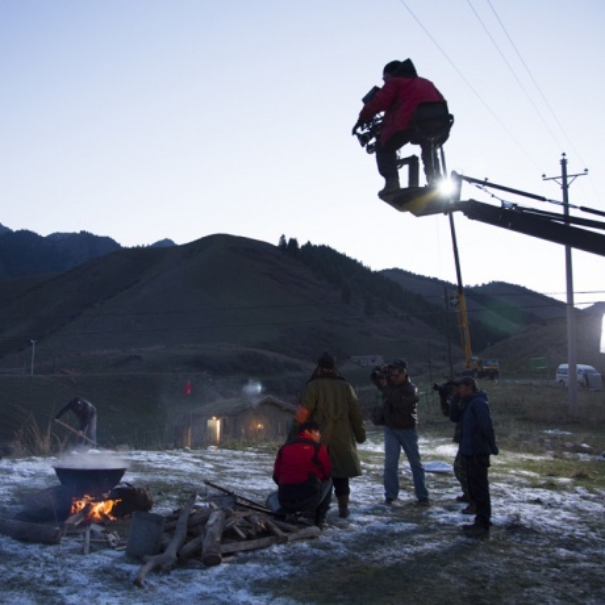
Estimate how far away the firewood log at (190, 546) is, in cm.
561.5
